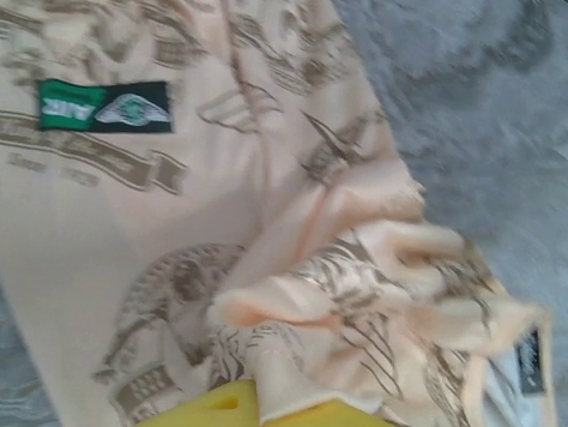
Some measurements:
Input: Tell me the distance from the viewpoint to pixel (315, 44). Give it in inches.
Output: Pixel (315, 44) sits about 14.1 in away.
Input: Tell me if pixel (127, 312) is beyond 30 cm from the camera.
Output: No
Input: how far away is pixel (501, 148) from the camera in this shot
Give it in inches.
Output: Estimated at 15.5 in.
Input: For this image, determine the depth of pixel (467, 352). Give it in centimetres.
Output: It's 29.4 cm away.
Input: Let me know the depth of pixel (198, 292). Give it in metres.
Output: About 0.262 m from the camera.
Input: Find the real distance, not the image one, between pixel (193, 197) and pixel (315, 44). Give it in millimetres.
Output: The distance is about 160 mm.
